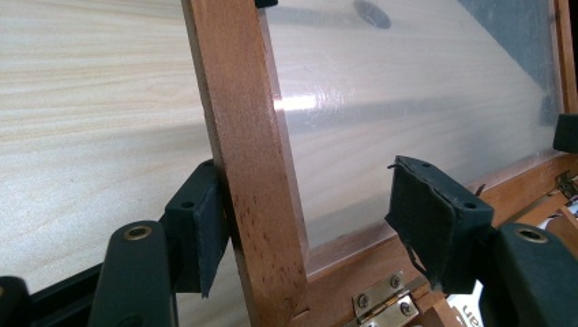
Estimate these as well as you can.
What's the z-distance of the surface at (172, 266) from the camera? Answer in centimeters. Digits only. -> 6.6
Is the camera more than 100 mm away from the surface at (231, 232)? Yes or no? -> no
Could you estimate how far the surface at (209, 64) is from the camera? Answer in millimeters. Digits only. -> 77
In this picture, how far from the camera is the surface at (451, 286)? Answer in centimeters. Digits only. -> 7.2
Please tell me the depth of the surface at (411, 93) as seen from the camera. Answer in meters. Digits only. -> 0.272
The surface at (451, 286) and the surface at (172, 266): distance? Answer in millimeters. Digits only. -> 66
